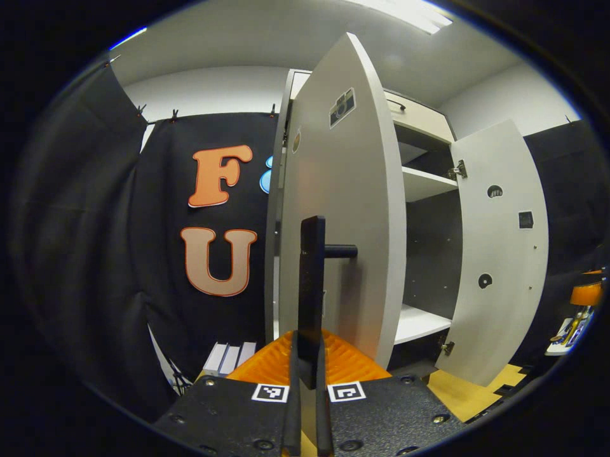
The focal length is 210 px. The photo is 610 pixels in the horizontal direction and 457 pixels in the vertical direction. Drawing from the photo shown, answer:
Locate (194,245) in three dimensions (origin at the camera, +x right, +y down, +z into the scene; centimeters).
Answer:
(-45.1, 7.6, 73.6)

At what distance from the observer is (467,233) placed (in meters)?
0.389

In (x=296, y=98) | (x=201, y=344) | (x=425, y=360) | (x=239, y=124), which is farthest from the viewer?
(x=239, y=124)

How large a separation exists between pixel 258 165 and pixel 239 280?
556 millimetres

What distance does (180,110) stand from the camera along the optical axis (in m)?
0.823

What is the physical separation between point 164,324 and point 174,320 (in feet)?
0.227

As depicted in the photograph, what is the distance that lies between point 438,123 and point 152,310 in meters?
1.385

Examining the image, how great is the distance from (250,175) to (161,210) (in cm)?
44.7

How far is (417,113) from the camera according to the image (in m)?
0.426

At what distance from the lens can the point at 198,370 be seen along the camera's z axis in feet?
2.251

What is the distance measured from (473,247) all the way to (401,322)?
302mm

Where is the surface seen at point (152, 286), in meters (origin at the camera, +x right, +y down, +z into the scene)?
(-0.686, 0.292, 0.685)

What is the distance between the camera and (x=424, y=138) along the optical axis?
0.457 meters

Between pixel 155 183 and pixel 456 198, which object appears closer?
pixel 456 198

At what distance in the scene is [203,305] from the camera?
727mm

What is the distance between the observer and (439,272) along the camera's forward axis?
48.5 cm

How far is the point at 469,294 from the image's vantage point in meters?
0.350

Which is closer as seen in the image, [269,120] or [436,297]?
[436,297]

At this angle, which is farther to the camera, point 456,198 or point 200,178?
point 200,178

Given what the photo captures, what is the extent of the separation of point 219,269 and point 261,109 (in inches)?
37.66

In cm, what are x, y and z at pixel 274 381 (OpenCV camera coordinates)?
(-1.5, 8.2, 6.9)

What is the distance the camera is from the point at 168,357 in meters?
0.647

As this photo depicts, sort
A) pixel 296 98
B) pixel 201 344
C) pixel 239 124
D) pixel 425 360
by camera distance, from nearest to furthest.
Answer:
pixel 296 98, pixel 425 360, pixel 201 344, pixel 239 124
